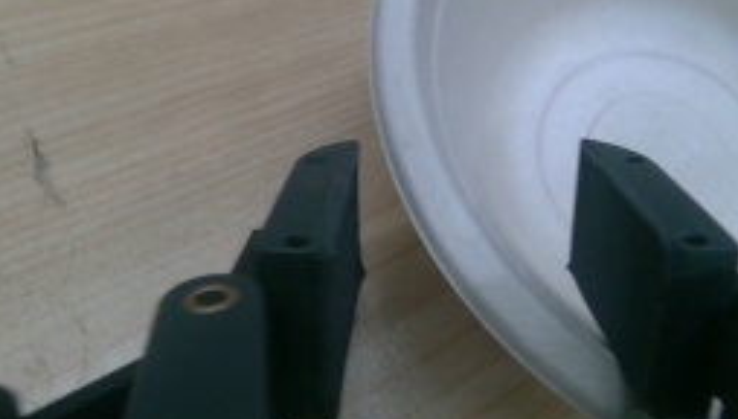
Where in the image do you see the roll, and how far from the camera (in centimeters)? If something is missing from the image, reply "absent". absent
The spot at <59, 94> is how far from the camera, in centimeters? ~14.4 cm
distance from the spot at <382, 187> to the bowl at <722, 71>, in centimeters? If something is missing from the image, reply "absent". ~9.6 cm
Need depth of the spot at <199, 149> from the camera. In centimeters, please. ~14.2 cm
